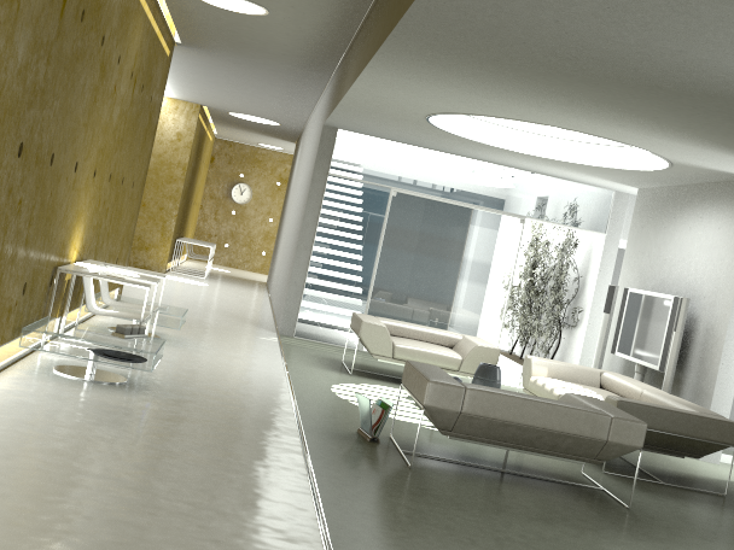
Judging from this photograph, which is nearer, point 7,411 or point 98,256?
point 7,411

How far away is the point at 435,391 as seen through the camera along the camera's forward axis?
677 cm

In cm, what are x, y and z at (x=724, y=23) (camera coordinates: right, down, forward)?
(169, -119, 501)

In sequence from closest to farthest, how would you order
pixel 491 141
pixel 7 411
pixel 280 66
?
pixel 7 411
pixel 491 141
pixel 280 66

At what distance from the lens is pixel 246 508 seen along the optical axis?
5052mm

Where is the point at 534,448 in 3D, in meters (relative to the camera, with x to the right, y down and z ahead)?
(1.09, 1.13, 7.03)

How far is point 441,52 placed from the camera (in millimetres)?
7171

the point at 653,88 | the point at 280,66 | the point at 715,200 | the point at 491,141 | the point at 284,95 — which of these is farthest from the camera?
the point at 284,95

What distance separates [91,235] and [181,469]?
4789 mm

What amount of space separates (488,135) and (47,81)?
612 centimetres

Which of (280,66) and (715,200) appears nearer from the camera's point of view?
(715,200)

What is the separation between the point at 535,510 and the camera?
6330mm

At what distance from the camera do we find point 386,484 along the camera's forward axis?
620 cm

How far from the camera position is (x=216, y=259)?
28.4 m

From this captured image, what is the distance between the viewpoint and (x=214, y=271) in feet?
80.9

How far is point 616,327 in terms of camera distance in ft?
40.1

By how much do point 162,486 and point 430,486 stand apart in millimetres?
1862

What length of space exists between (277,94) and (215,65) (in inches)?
74.5

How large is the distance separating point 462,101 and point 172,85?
9.99m

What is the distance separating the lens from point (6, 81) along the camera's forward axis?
5618mm

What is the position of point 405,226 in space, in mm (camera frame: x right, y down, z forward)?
(484, -623, 13586)

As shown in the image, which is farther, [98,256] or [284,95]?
[284,95]

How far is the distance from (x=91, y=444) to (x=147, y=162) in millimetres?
8039
